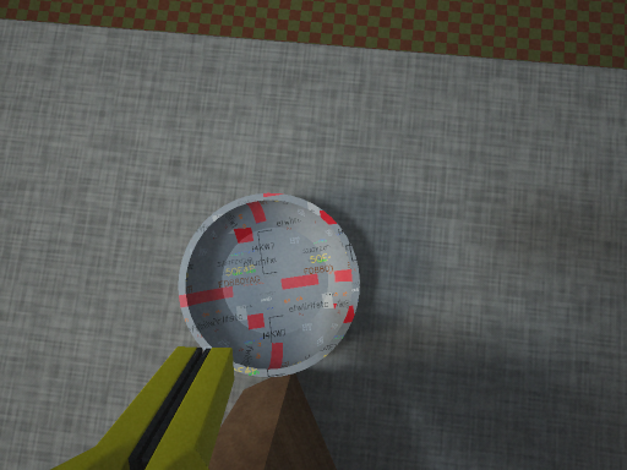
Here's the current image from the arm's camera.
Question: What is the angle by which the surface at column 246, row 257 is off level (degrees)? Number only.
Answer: 0

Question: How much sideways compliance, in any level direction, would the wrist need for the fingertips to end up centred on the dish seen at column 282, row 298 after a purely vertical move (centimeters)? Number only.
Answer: 2.4

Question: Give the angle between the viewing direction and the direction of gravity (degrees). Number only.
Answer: 6

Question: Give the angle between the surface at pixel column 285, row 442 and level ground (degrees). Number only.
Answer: 90

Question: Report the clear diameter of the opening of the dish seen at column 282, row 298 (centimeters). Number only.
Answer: 10.2

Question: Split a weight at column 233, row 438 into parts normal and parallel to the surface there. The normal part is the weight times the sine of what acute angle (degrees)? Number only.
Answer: 0

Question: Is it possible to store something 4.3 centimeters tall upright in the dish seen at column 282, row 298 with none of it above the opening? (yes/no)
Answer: No

